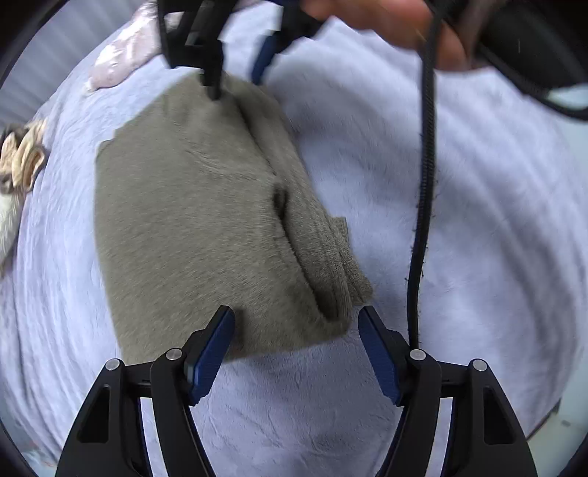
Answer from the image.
1. Check: the surface at (133, 289) nearer than 30 centimetres to camera?
Yes.
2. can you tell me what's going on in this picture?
a folded olive-colored piece of cloth lies on a pale lavender sheet, with open black and blue gripper jaws at the bottom and a hand with another black and blue device at the top.
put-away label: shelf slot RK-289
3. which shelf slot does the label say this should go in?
it should go in shelf slot RK-289.
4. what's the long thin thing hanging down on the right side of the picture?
it's a black cable or cord.
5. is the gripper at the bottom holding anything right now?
nothing gripped, its jaws are open
6. What's the camera depth reading for the olive sweater at (198, 228)?
14.4 centimetres.
7. What's the range from the camera to the surface at (325, 69)?
15.6 centimetres.
8. In this picture, how far from the camera is the surface at (332, 283)?
13.0 centimetres.
